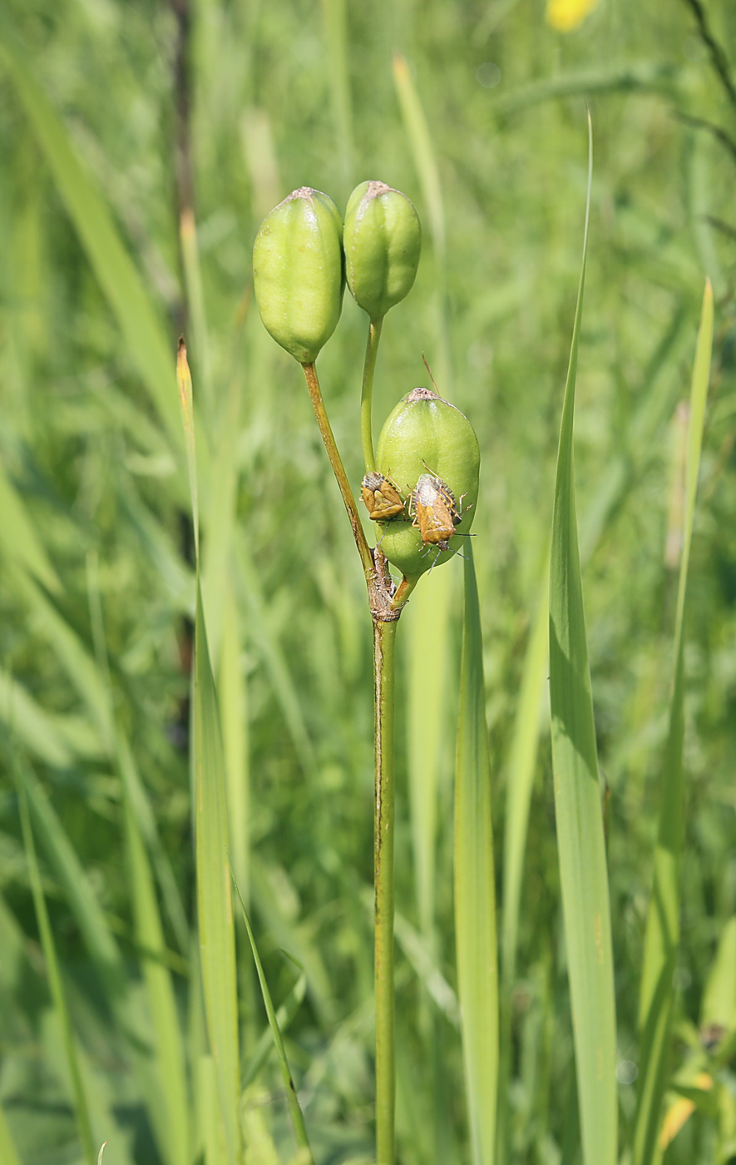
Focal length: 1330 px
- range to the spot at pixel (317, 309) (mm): 223
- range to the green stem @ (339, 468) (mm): 217
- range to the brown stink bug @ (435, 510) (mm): 212
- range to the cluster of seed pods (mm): 223
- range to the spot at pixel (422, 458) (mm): 214
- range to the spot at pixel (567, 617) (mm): 247
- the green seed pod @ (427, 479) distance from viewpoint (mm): 213
